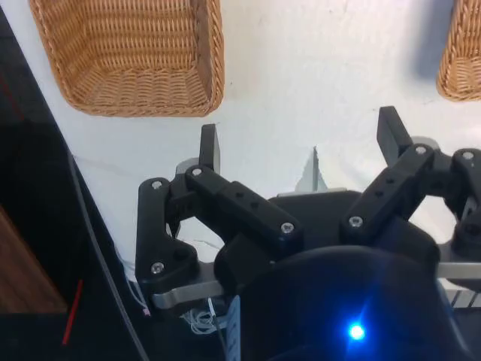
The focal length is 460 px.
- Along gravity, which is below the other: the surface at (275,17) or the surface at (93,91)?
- The surface at (275,17).
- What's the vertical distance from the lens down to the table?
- 53.0 cm.
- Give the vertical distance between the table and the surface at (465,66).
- 2.5 cm.
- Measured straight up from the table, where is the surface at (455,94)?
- 7.0 cm.
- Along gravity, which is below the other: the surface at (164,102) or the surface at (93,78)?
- The surface at (93,78).
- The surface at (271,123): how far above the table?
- 0.0 cm.
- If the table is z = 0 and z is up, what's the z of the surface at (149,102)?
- 5.3 cm.
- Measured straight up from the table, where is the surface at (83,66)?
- 2.8 cm.
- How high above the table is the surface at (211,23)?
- 6.6 cm.
